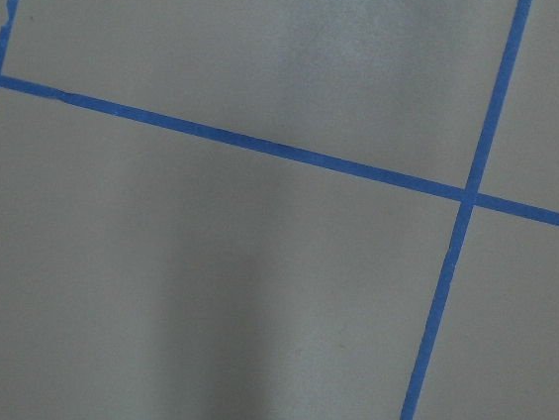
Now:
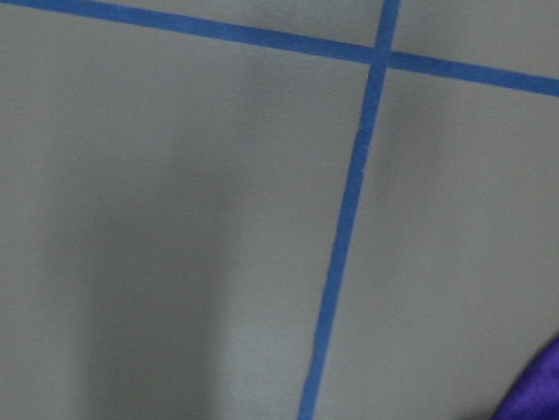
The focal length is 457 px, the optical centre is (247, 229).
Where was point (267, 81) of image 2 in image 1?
[378, 207]
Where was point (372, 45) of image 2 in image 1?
[463, 187]
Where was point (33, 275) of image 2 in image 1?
[179, 339]
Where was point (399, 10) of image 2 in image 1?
[487, 162]
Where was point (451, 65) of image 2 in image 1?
[526, 208]
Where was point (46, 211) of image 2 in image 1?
[196, 290]
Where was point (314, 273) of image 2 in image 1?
[403, 360]
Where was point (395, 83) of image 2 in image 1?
[480, 217]
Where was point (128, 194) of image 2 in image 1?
[260, 283]
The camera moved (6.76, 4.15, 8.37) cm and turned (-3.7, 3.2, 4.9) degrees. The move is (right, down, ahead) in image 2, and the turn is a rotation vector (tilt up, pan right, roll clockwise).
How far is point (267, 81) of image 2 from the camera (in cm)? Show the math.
Same point in image 1: (378, 207)
Lens distortion: small
Without the rotation = (378, 207) rotated by (3.7, -3.2, -4.9) degrees = (348, 168)
Shift in y = 168 - 81 = 87 px
Pixels from centre = 168 - 229 = -61 px
Depth = (focal length · move down - pixels from centre · move ahead) / shift = (457 · 4.15 - (-61) · 8.37) / 87 = (1896.55 - (-510.57)) / 87 = 2407.12 / 87 = 27.7 cm
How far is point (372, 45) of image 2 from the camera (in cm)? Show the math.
Same point in image 1: (463, 187)
Lens distortion: small
Without the rotation = (463, 187) rotated by (3.7, -3.2, -4.9) degrees = (429, 141)
Shift in y = 141 - 45 = 96 px
Pixels from centre = 141 - 229 = -88 px
Depth = (focal length · move down - pixels from centre · move ahead) / shift = (457 · 4.15 - (-88) · 8.37) / 96 = (1896.55 - (-736.56)) / 96 = 2633.11 / 96 = 27.4 cm
